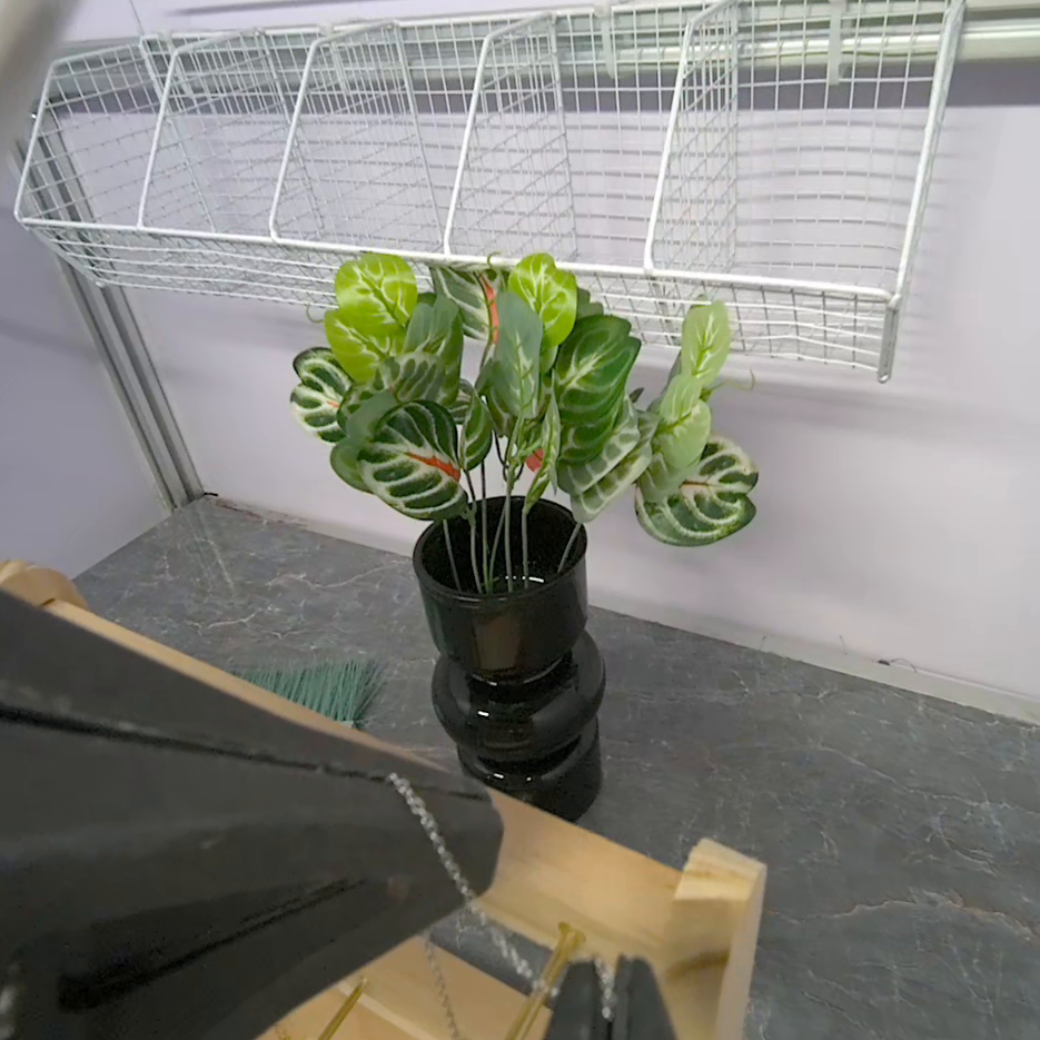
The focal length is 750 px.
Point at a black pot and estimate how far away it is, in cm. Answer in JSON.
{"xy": [522, 675], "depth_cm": 40.2}
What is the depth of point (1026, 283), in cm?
41.2
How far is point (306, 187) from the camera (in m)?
0.563
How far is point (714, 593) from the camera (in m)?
0.614
